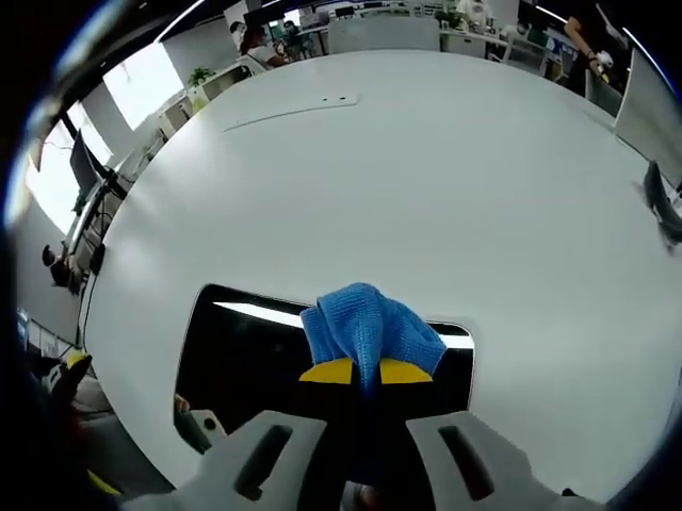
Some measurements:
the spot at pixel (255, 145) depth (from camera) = 292 mm
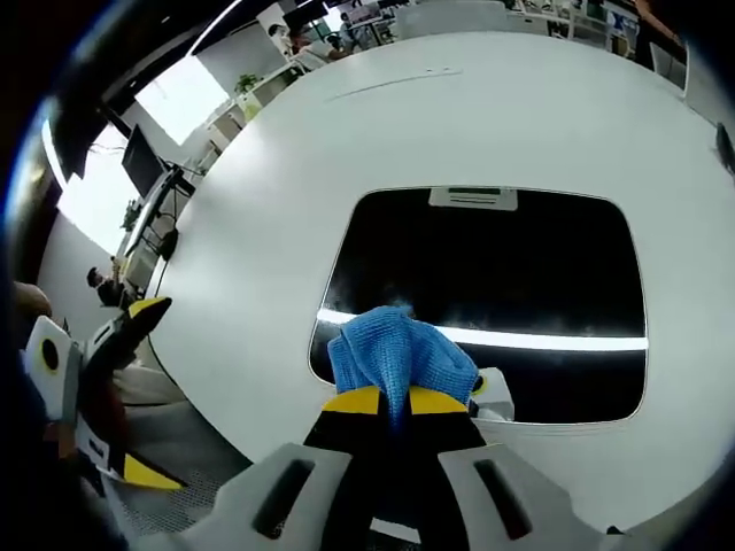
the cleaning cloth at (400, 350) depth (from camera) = 101 mm
